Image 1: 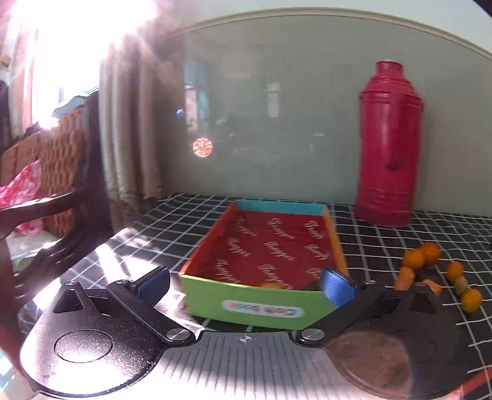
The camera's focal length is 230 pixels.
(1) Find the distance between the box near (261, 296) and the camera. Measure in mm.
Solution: 201 mm.
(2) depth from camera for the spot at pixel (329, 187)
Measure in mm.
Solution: 582 mm.
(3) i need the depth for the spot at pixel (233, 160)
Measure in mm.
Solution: 638 mm.
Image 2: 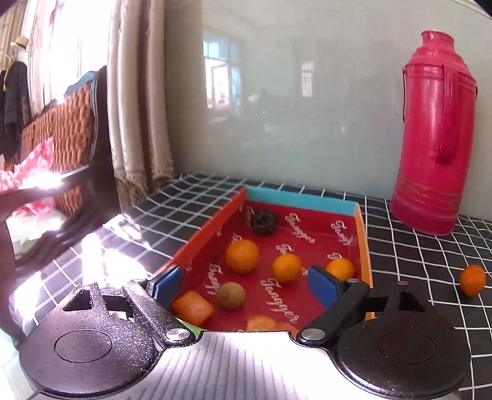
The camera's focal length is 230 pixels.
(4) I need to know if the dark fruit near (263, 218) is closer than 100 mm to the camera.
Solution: No.
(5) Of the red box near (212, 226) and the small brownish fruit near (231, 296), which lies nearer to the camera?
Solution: The small brownish fruit.
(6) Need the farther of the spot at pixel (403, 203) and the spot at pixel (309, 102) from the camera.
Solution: The spot at pixel (309, 102).
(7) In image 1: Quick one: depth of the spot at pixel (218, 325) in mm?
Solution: 223 mm.
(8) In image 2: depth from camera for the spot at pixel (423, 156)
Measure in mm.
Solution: 278 mm.
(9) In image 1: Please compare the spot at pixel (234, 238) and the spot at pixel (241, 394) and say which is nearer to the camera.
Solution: The spot at pixel (241, 394).
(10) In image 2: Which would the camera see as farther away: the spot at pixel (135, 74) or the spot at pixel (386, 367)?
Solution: The spot at pixel (135, 74).
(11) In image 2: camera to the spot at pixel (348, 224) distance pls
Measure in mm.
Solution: 303 mm.
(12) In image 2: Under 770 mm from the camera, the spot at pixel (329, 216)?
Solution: Yes.
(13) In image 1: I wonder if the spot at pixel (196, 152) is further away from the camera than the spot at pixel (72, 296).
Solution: Yes.
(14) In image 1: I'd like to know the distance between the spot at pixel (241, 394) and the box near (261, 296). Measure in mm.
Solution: 166 mm.
